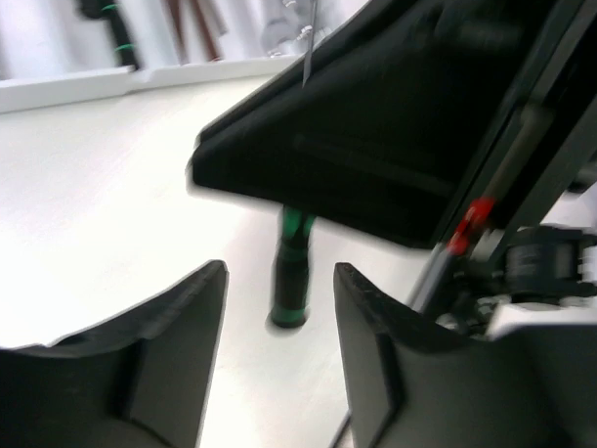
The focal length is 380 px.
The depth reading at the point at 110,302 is 28.9 centimeters.
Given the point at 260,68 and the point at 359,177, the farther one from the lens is the point at 260,68.
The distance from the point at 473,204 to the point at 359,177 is 3.4 centimeters.
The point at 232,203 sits 34.6 centimeters from the camera.
